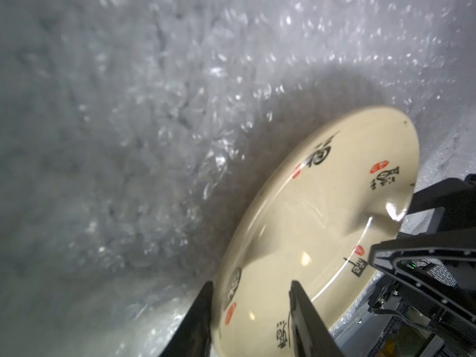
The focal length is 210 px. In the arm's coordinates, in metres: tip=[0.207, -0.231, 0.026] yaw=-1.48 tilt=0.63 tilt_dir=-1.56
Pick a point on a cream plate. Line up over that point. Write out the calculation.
Cream plate: pixel (331, 204)
Spot straight below the gripper: (243, 284)
Gap right in the image: about 0.063 m
Gap up in the image: about 0.014 m
Image right, in the arm's axes = (cos(yaw), sin(yaw)) = (cos(-1.48), sin(-1.48)) = (0.091, -0.996)
Image up, in the arm's axes = (-sin(yaw), cos(yaw)) = (0.996, 0.091)
Move = gap right * image right + gap up * image up = 0.063 * (0.091, -0.996) + 0.014 * (0.996, 0.091) = (0.020, -0.061) m
Goal = tip + move = (0.207, -0.231) + (0.020, -0.061) = (0.227, -0.292) m
Length of the move = sqrt(0.020^2 + (-0.061)^2) = 0.064 m
Lined up before moving (within 0.02 m)? 0.064 >= 0.02, so no
